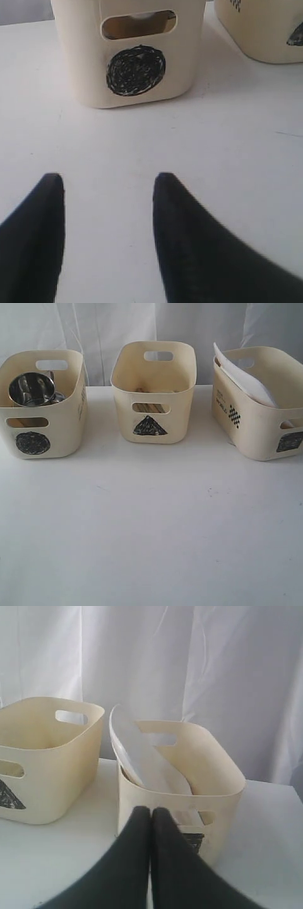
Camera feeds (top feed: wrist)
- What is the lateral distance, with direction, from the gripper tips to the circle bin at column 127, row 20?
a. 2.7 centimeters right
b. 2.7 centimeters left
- a
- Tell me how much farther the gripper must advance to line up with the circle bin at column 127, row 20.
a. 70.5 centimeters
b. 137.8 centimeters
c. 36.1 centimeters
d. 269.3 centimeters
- c
